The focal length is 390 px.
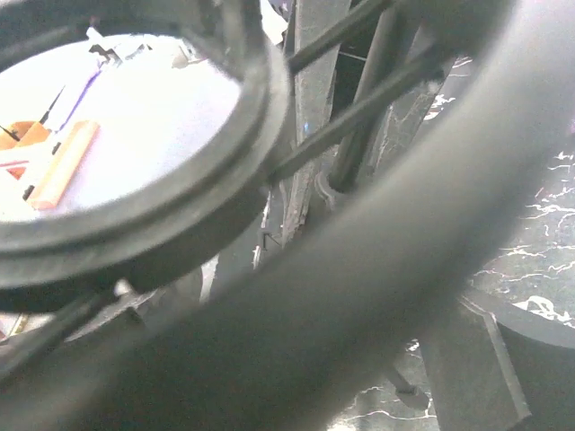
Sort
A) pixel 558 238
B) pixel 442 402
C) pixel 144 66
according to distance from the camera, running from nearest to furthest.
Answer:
pixel 442 402
pixel 558 238
pixel 144 66

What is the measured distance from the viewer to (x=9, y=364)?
0.056 m

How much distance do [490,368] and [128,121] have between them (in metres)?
0.812

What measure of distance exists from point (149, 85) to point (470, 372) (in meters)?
0.880

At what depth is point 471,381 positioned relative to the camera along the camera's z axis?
89 millimetres

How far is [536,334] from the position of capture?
7.2cm

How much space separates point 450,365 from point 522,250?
0.351m

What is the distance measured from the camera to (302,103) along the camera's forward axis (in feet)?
0.479

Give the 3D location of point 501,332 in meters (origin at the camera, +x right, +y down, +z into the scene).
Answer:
(0.044, 0.024, 0.076)

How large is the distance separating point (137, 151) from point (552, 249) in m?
0.646

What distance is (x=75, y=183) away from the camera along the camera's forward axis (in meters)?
0.706

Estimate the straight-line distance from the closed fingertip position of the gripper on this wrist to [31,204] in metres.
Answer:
0.693

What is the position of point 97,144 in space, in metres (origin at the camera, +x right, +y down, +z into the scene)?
(-0.362, -0.136, 0.763)

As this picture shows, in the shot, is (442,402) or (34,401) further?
(442,402)

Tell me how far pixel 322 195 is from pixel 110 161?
0.673 meters

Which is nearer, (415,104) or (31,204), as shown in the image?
(415,104)

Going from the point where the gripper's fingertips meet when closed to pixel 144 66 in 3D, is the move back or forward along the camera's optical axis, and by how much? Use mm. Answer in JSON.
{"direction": "forward", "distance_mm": 754}

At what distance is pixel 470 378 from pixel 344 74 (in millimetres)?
132

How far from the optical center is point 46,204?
2.226ft

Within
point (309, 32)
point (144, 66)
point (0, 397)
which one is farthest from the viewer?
point (144, 66)

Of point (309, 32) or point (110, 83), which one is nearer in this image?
point (309, 32)

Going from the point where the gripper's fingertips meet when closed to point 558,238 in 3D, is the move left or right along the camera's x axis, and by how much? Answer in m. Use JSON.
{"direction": "right", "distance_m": 0.275}

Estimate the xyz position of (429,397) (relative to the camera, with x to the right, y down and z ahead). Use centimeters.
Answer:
(12.7, 16.3, 33.9)

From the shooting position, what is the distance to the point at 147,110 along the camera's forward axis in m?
0.782

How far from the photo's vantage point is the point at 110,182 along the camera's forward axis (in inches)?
26.58

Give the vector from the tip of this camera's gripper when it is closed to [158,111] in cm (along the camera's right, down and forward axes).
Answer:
(-25.4, -22.1, 61.8)

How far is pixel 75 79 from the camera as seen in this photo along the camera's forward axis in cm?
92.0
